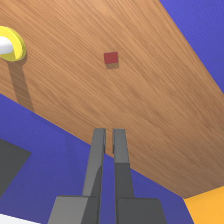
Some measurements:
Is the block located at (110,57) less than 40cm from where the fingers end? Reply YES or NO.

YES.

